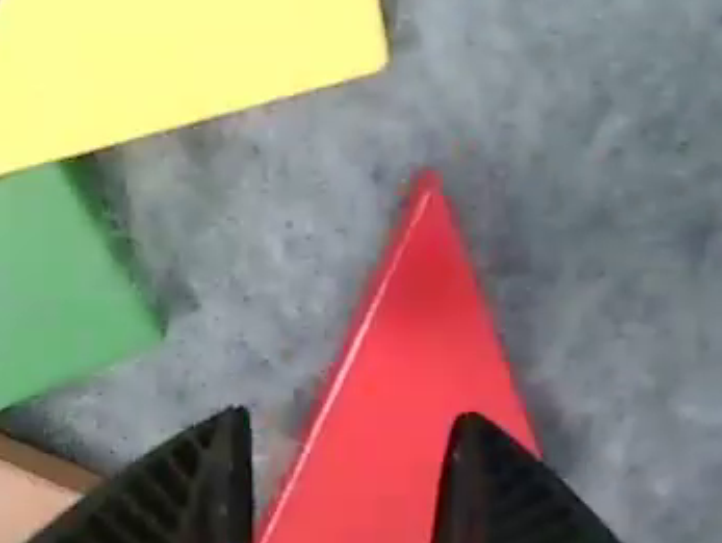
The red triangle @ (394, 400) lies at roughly 16.0 cm from the camera.
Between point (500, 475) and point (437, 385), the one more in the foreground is point (500, 475).
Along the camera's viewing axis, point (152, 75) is 13.2 cm out.
